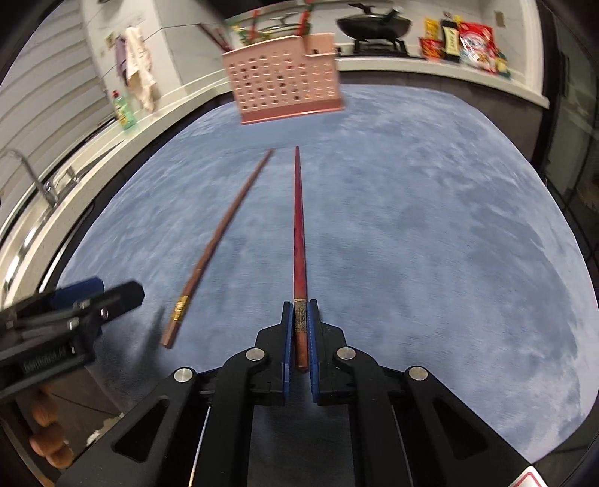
Question: Distance of the surface at (426, 87) from the lens?
a. 965 millimeters
b. 541 millimeters
c. 3074 millimeters
d. 1722 millimeters
Answer: b. 541 millimeters

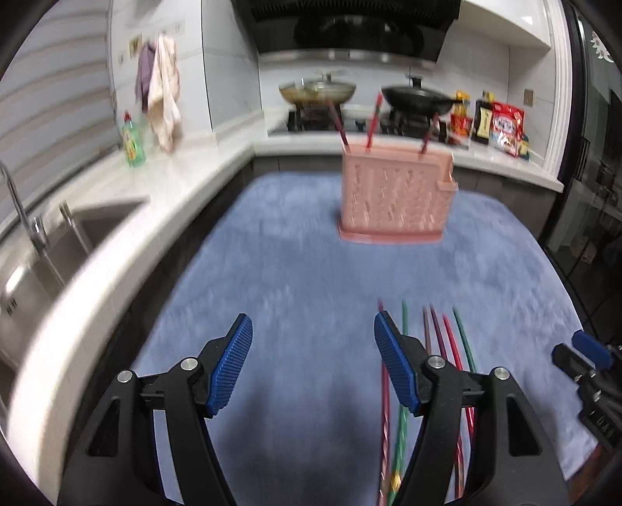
Question: Distance of the surface at (486, 157) from the lens?
a. 2592 millimeters
b. 644 millimeters
c. 321 millimeters
d. 1292 millimeters
Answer: b. 644 millimeters

